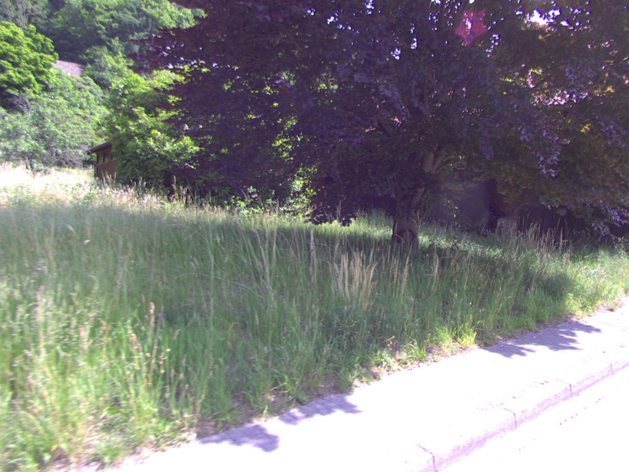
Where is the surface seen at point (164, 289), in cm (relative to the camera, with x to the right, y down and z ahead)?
(-154, 52, 487)

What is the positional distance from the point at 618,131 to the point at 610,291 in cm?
292

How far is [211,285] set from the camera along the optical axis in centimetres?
530

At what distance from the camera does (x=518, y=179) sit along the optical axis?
29.6 ft

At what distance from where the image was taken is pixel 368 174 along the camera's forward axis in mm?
7566

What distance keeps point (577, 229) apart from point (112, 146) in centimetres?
1597

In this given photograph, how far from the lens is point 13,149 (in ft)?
79.3

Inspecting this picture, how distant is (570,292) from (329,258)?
151 inches

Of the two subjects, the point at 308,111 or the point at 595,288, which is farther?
the point at 595,288

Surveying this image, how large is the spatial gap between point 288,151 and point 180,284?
1963 millimetres

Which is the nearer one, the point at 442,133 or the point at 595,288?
the point at 442,133

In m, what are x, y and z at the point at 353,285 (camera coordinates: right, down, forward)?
(0.48, 0.58, 5.73)

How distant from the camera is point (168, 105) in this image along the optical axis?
7414mm

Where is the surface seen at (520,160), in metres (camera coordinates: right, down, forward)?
(3.23, -1.15, 7.37)

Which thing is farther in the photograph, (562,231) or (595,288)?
(562,231)

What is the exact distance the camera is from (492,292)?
658 cm

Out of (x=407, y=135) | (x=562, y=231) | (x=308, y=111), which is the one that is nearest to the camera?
(x=308, y=111)

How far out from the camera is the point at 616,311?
7525 millimetres

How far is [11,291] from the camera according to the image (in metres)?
3.65

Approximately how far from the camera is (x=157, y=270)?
5003 millimetres

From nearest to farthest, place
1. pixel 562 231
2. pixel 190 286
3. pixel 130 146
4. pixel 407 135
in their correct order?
pixel 190 286
pixel 407 135
pixel 130 146
pixel 562 231

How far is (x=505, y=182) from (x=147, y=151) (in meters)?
10.4

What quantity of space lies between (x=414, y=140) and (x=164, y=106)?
4029 millimetres
